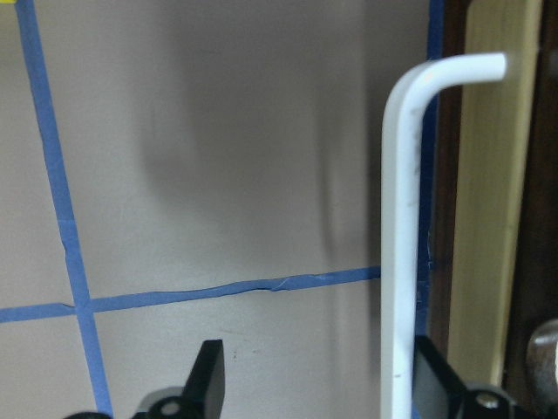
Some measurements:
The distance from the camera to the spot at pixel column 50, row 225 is 24.9 centimetres.
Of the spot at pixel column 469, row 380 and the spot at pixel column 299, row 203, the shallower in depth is the spot at pixel column 469, row 380.
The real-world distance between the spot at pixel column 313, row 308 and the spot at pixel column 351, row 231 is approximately 6.4 centimetres.
